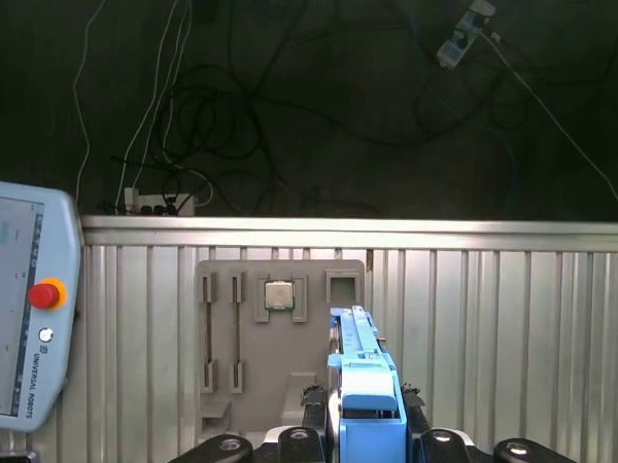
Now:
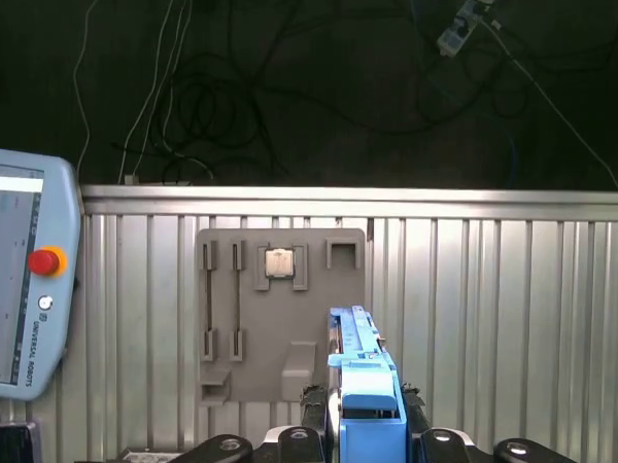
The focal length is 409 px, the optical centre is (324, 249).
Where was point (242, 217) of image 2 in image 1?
[242, 248]
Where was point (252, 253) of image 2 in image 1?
[252, 285]
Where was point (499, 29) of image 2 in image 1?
[498, 41]
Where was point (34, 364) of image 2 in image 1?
[35, 396]
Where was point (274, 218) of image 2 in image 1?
[274, 249]
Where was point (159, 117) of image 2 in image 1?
[158, 129]
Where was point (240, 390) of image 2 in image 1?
[240, 421]
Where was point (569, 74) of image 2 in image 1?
[568, 86]
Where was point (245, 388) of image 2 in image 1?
[245, 419]
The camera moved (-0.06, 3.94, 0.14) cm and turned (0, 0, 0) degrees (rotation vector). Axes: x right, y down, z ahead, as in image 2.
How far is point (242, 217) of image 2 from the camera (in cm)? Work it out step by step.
Same point in image 1: (242, 248)
Lens distortion: small
Corrected for the turn = (242, 248) rotated by (0, 0, 0) degrees = (242, 248)
Parallax in y = 248 - 217 = 31 px
Pixels from centre = 248 - 249 = -1 px
Depth = (focal length * move down - pixels from centre * move ahead) / parallax = (409 * 3.94 - (-1) * 0.14) / 31 = (1611.46 - (-0.14)) / 31 = 1611.6 / 31 = 52.0 cm
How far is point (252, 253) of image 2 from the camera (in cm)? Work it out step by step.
Same point in image 1: (252, 285)
Lens distortion: small
Corrected for the turn = (252, 285) rotated by (0, 0, 0) degrees = (252, 285)
Parallax in y = 285 - 253 = 32 px
Pixels from centre = 285 - 249 = 36 px
Depth = (focal length * move down - pixels from centre * move ahead) / parallax = (409 * 3.94 - 36 * 0.14) / 32 = (1611.46 - 5.04) / 32 = 1606.42 / 32 = 50.2 cm
